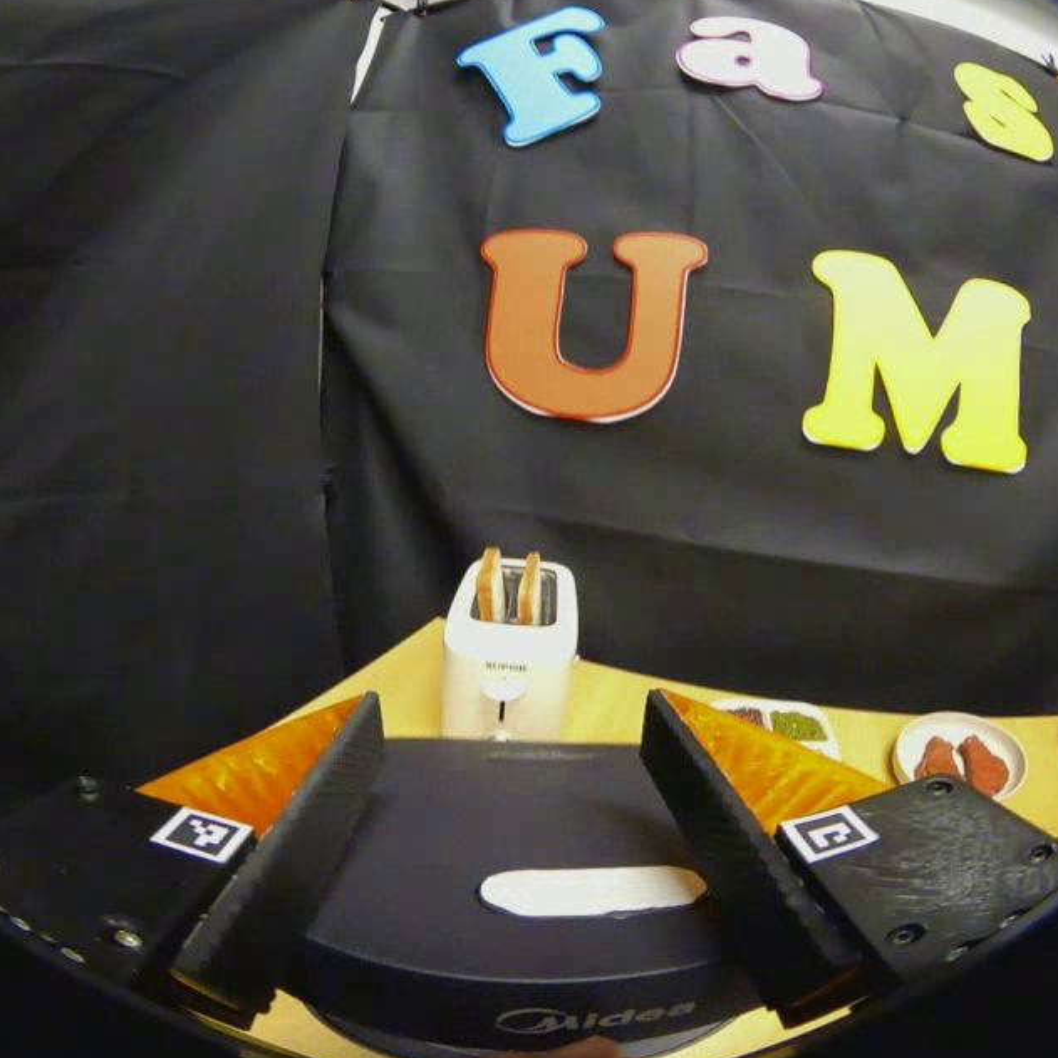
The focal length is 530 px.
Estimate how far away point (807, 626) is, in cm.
59.9
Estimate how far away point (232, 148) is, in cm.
53.7
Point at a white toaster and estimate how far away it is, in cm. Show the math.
Position in the image: (508, 658)
Opposite edges: (444, 648), (577, 651)
Span in pixels = √((577 − 444)² + (651 − 648)²) = 133 px
True span ≈ 10.7 cm
Distance = focal length × true span ÷ span in pixels = 530 × 10.7 ÷ 133 = 42.6 cm
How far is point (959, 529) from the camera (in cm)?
52.5
